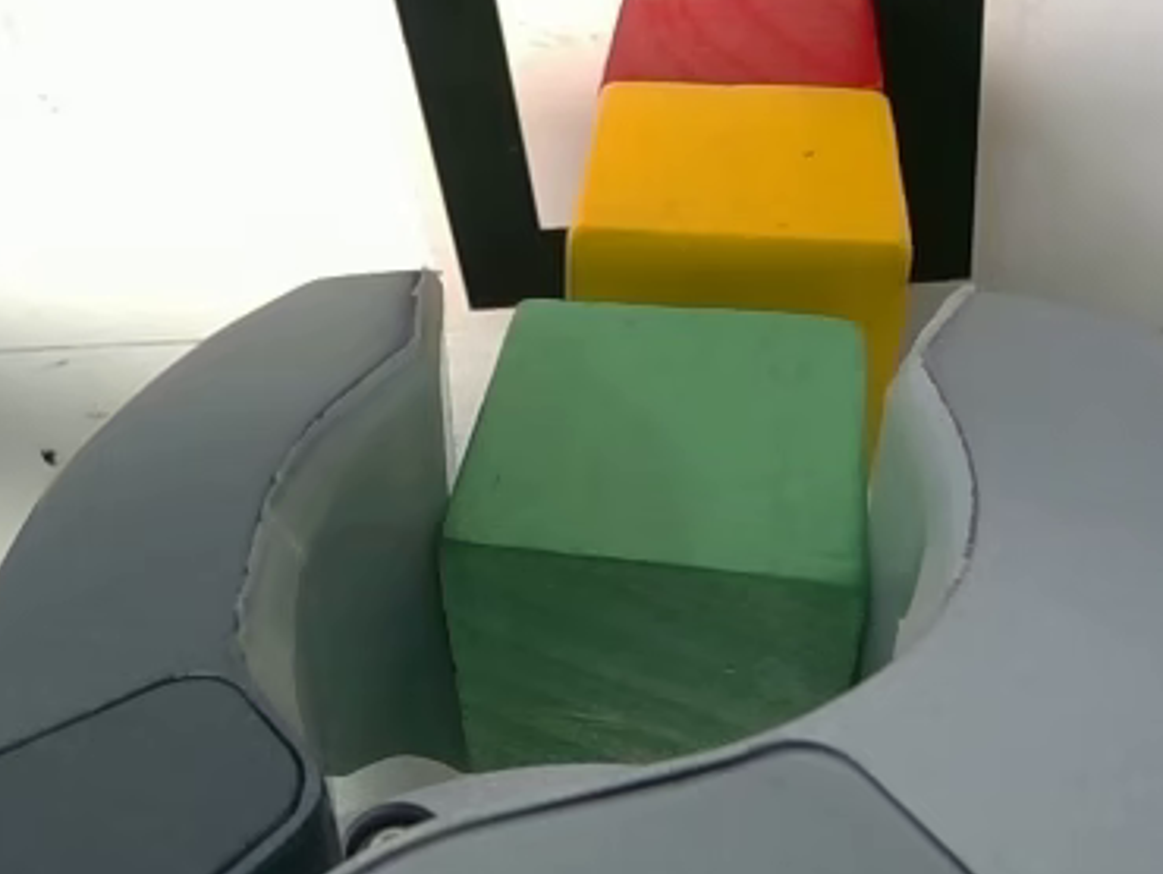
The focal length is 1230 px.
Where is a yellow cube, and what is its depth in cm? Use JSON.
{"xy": [730, 193], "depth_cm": 15.0}
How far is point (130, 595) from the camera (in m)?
0.081
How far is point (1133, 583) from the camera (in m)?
0.069
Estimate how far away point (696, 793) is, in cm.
6.0
